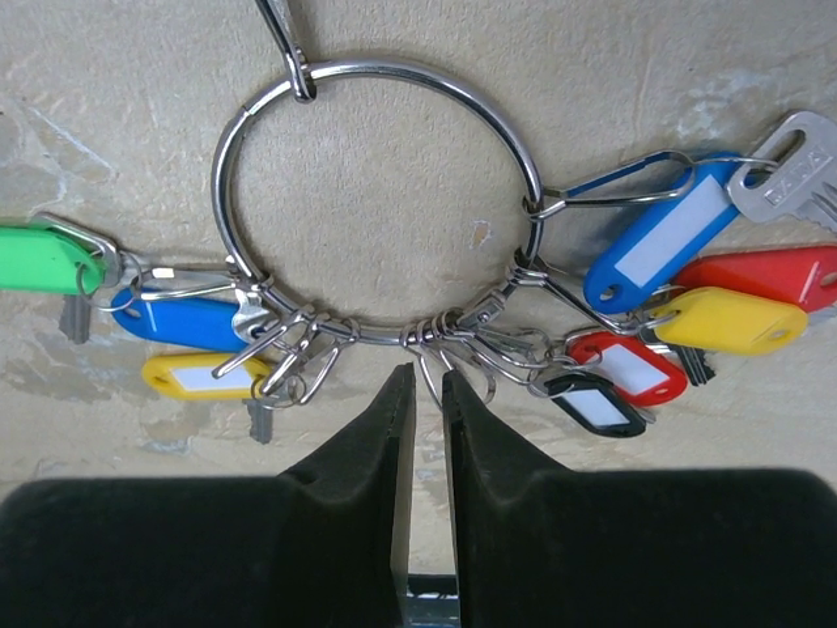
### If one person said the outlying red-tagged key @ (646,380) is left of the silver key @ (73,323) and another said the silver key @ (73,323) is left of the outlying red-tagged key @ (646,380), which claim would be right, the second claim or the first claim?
The second claim

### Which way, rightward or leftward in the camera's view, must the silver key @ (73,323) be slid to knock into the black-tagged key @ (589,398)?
Rightward

